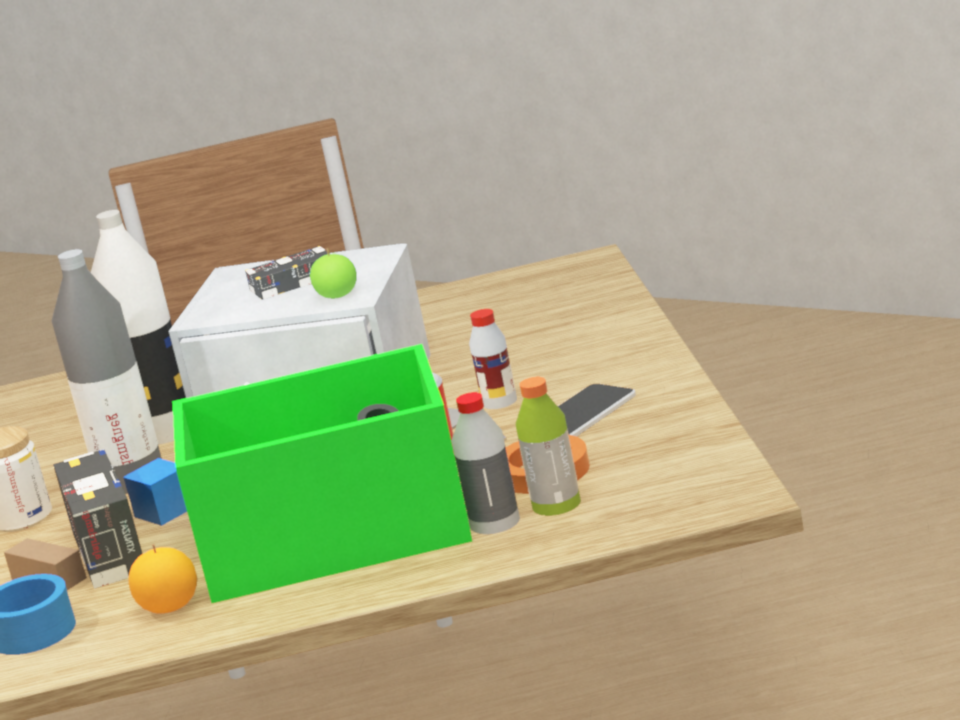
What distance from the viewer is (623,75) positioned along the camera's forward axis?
5089 millimetres

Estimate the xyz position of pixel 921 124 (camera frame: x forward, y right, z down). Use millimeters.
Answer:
(4690, 930, -496)

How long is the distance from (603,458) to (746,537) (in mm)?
268

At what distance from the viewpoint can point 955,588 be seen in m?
3.76

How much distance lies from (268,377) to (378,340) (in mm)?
153

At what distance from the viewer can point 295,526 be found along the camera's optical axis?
2.47m

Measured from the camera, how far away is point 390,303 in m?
2.88

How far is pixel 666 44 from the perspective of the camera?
4.99m

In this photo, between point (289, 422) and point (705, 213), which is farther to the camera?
point (705, 213)

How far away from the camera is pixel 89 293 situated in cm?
274.0

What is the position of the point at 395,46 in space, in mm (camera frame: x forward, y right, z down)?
(5454, -207, -768)

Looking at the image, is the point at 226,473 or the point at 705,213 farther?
the point at 705,213

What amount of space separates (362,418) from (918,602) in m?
1.49

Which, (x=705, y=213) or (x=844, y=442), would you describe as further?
(x=705, y=213)

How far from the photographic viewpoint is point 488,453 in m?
2.48

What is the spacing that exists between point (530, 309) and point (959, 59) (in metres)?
1.78

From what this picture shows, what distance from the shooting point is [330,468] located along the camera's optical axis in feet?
8.03
